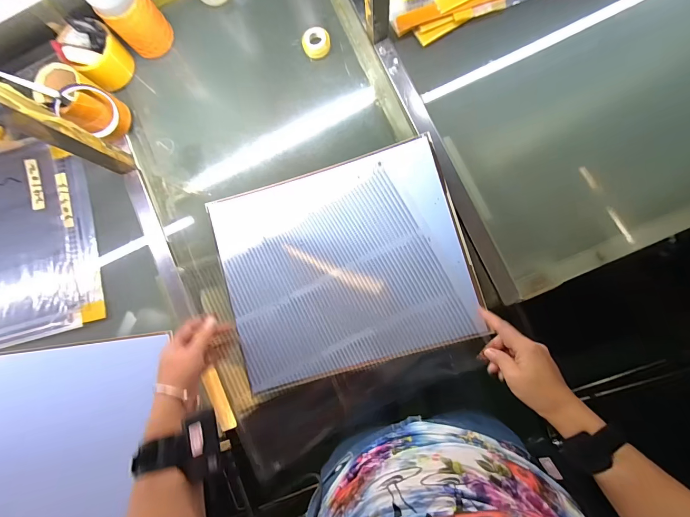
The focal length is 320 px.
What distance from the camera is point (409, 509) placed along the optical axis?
27.3 cm

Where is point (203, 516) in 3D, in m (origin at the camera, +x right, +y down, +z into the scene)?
(-0.151, 0.276, 0.339)

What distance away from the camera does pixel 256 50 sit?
65.4 centimetres

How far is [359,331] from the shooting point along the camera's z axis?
1.723 ft

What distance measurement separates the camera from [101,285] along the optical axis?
570 millimetres

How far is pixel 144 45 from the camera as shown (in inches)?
21.74

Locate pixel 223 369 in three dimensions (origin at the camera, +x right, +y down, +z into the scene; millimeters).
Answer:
(-204, 189, 537)

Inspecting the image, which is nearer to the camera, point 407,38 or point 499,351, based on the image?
point 499,351

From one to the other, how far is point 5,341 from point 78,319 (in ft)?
0.452

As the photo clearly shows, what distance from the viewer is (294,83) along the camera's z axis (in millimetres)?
573

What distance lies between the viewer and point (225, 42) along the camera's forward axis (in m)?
0.639

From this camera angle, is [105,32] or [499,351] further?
[105,32]

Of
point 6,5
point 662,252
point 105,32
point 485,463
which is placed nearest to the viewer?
point 485,463

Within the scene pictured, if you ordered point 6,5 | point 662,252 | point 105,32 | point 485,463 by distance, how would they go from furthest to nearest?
point 105,32 > point 662,252 > point 6,5 > point 485,463

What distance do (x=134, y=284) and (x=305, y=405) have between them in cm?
62.7

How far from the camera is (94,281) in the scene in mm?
569

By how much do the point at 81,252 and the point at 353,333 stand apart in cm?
51.4

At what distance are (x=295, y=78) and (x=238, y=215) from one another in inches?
10.59

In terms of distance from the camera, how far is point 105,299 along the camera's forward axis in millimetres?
565

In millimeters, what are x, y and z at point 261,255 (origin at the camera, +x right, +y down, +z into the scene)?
(-140, -5, 538)

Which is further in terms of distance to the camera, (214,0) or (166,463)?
(214,0)

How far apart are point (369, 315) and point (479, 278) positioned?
18.4cm

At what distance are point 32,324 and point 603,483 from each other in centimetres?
86.7
